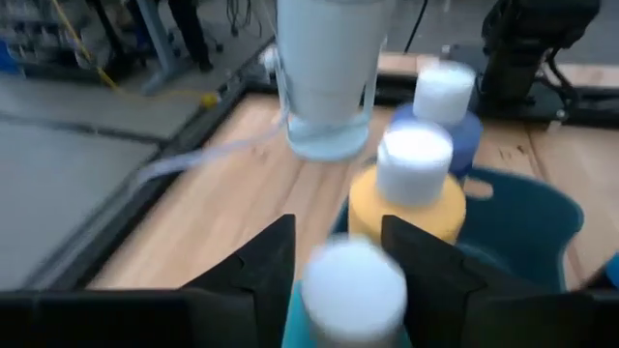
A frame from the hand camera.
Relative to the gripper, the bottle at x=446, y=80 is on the right.
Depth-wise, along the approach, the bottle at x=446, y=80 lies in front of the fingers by six centimetres.
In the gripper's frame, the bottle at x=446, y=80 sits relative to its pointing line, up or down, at five centimetres up.
